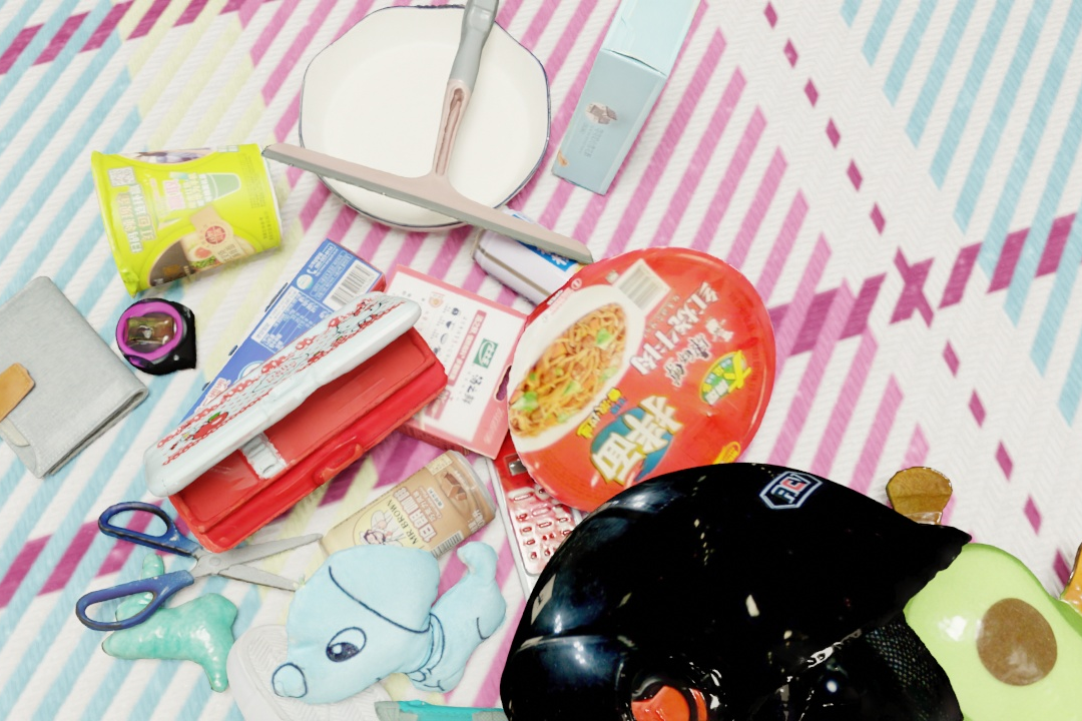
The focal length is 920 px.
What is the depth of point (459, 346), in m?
0.660
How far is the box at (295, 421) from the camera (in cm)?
59.1
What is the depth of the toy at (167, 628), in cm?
63.6
